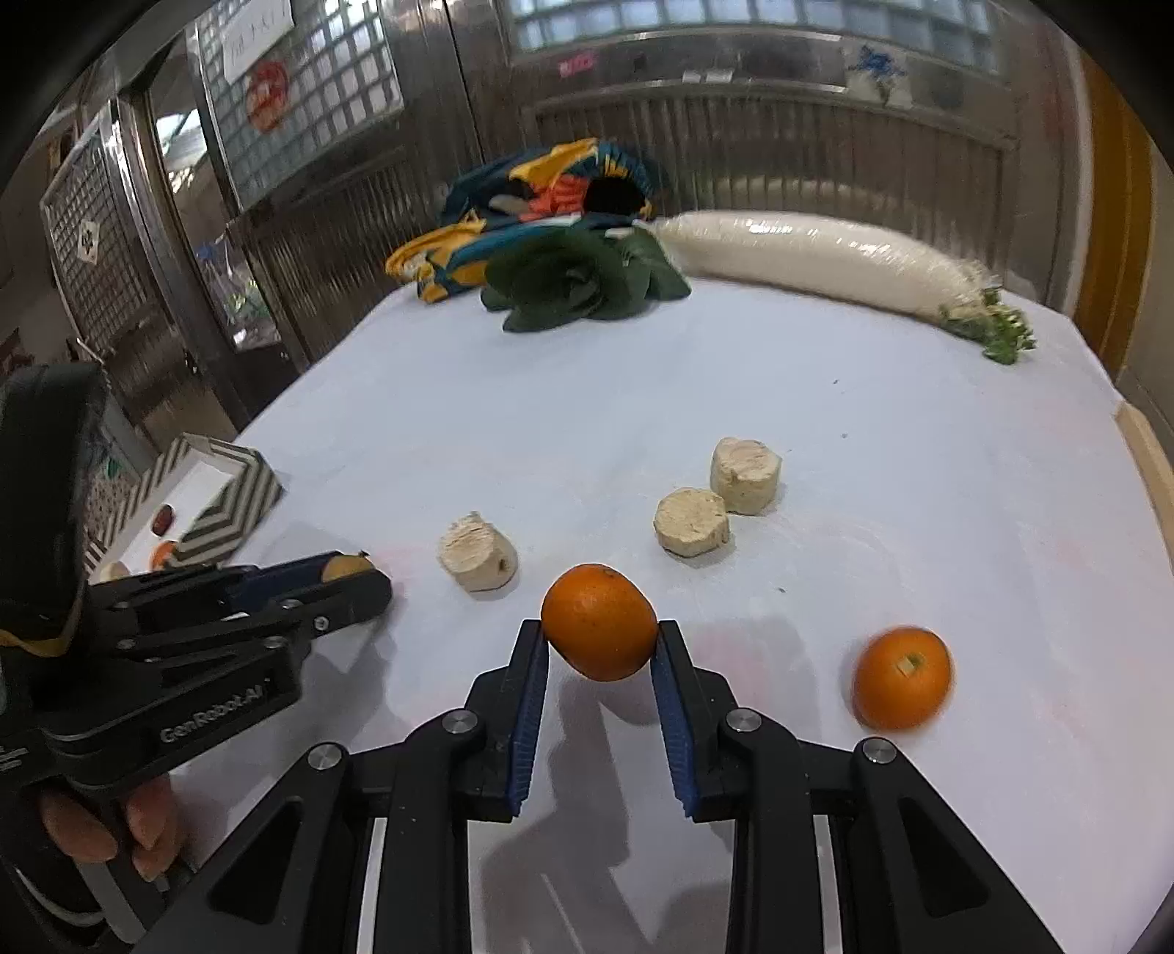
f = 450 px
Q: What is the depth value of the orange mandarin at <599, 621>? Roughly is fine.
A: 104 mm.
Q: Set the gripper width for the orange mandarin at <599, 621>: how wide is it? Roughly is fine.
A: 31 mm.
Q: How far from the orange mandarin at <599, 621> is the long wrapped white radish at <821, 267>? Roughly is fine.
A: 341 mm.
Q: the depth at the fruit at <348, 565>? Roughly is fine.
A: 166 mm.
Q: whats closer to the camera the colourful cloth bag at <529, 197> or the long wrapped white radish at <821, 267>
A: The long wrapped white radish.
